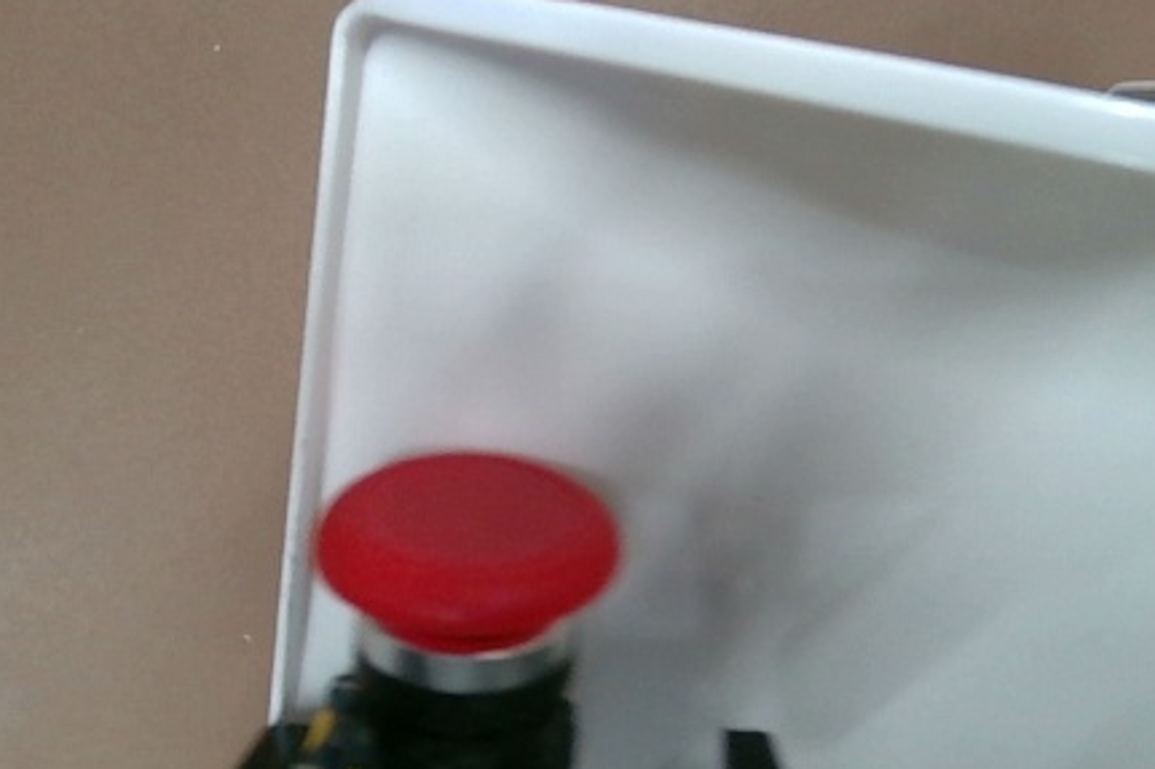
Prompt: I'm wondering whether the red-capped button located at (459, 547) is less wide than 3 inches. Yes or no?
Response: yes

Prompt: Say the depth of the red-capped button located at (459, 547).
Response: The camera is 13.1 centimetres from the red-capped button located at (459, 547).

